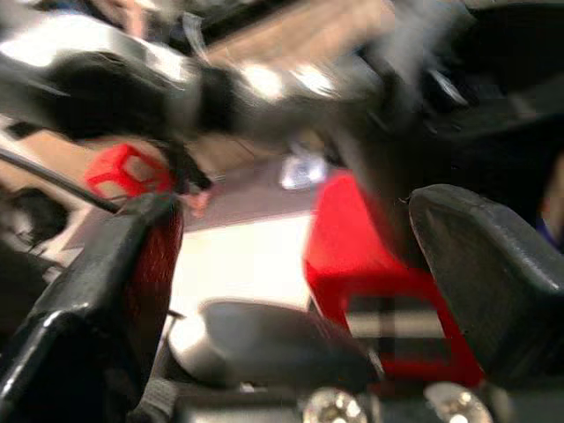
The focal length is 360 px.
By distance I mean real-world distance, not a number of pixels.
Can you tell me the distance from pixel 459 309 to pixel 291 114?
0.680 feet

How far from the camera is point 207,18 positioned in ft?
2.933

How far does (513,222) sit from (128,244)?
0.076m

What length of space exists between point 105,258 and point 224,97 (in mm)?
208

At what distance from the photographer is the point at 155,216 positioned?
0.078m

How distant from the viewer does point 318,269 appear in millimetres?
636

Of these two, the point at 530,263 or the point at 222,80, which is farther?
the point at 222,80

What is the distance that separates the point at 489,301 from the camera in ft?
0.230

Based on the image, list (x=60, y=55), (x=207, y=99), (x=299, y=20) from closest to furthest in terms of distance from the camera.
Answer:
1. (x=60, y=55)
2. (x=207, y=99)
3. (x=299, y=20)

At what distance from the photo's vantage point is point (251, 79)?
0.256 meters

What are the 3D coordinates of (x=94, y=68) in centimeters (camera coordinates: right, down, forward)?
(-10.8, -8.2, 20.6)

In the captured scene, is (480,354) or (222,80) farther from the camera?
(222,80)

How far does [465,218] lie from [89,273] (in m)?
0.075

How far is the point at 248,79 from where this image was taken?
0.256 m

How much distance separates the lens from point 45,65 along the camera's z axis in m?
0.198

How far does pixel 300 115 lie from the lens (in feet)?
0.878

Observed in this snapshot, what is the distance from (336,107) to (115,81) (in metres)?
0.154

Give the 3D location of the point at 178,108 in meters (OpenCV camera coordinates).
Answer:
(-0.069, -0.068, 0.242)

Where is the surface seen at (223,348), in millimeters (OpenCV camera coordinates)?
(-52, 128, 325)

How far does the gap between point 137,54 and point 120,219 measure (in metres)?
0.186

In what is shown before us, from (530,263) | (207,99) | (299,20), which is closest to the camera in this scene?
(530,263)

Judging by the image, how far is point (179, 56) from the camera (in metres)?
0.245

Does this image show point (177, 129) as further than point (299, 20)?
No
